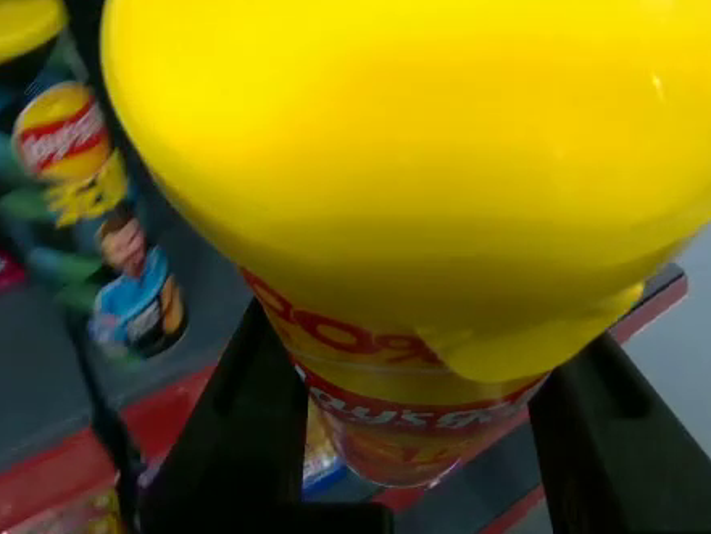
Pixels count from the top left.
distance camera to the spot at (78, 86) (inches)	10
depth at the spot at (31, 71) (inches)	9
the spot at (12, 107)-the spot at (144, 408) closer to camera	spot at (12, 107)
depth at the spot at (36, 384) (inches)	13
distance from camera to the spot at (83, 241) (inches)	11
3D dist the spot at (78, 86) to the spot at (144, 408) (inches)	7
